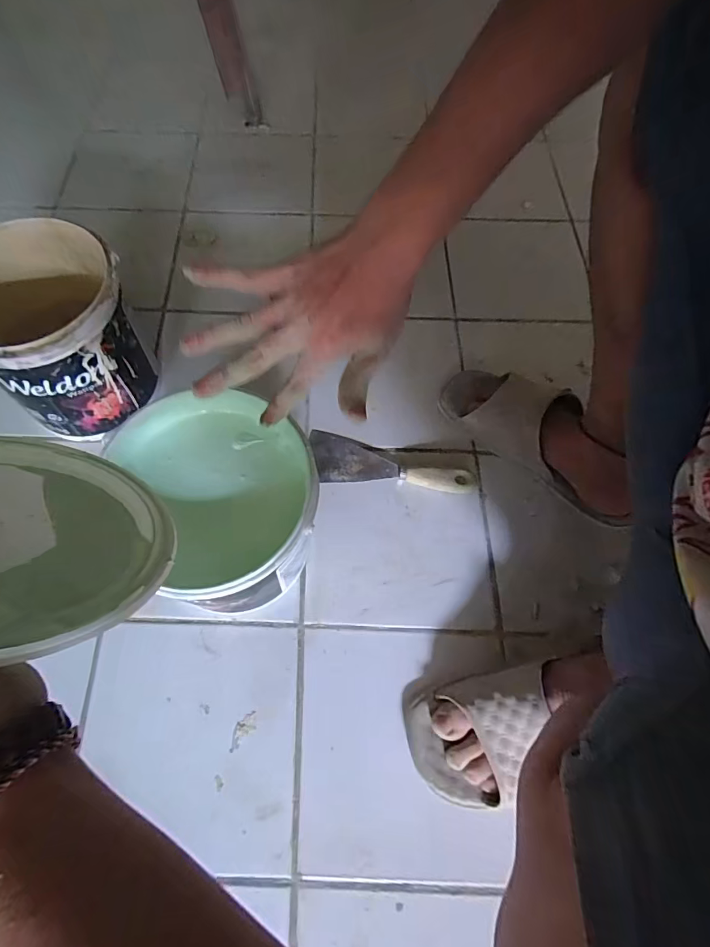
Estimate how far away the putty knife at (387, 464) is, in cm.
54.1
